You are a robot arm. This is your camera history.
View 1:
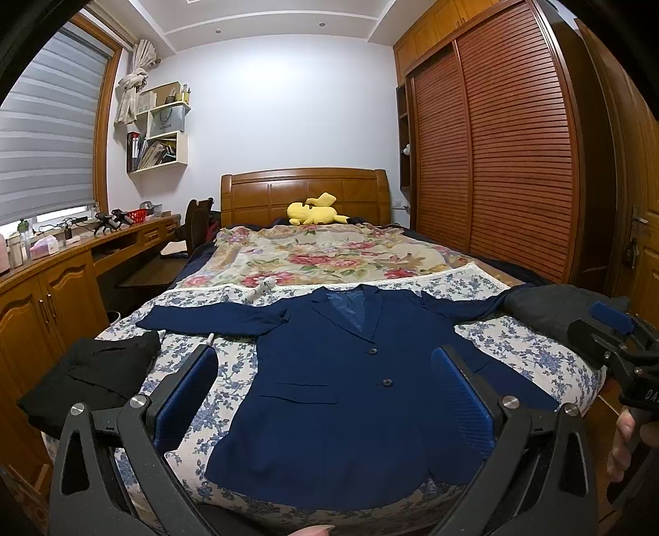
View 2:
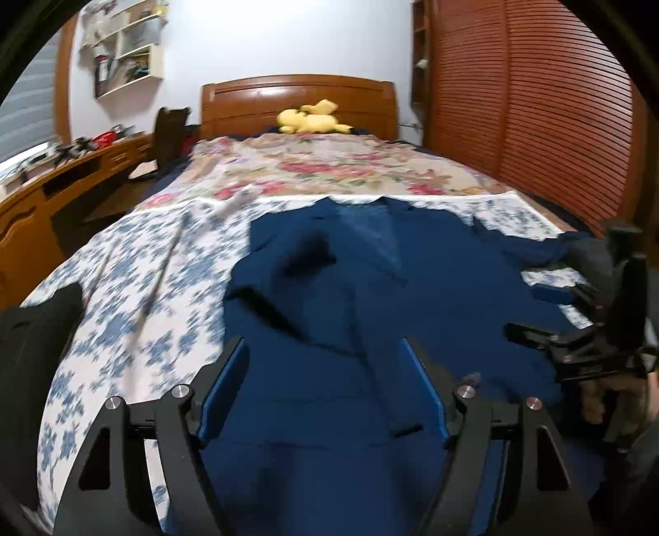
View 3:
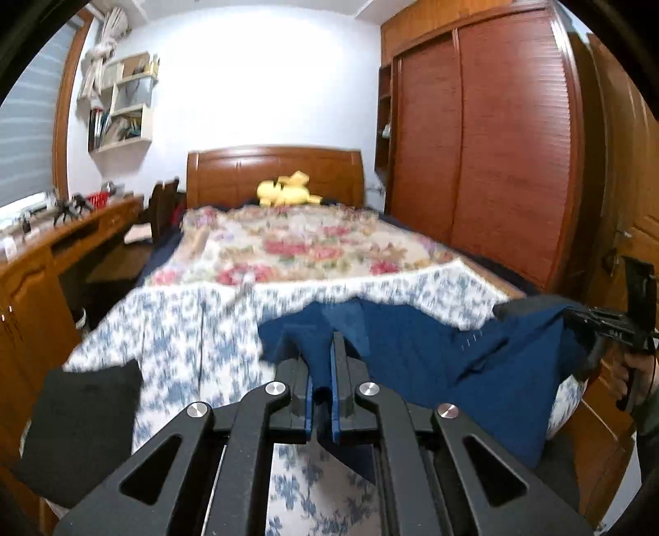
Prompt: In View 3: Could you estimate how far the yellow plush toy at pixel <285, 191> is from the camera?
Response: 1.68 m.

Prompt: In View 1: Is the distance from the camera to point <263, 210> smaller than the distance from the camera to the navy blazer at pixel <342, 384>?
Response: No.

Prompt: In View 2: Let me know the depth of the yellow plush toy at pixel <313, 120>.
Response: 1.34 m.

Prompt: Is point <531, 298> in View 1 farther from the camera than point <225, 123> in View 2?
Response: No.

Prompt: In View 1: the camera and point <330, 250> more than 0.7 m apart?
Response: Yes.

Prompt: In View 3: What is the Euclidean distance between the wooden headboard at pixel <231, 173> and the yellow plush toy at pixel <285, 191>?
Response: 0.44 m.

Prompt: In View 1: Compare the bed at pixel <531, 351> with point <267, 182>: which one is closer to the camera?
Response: The bed at pixel <531, 351>.

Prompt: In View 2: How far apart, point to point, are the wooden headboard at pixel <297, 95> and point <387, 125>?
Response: 0.68 m.

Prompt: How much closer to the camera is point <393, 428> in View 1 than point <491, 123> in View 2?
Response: 0.54 m.

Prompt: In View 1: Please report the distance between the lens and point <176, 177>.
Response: 1.79 m.

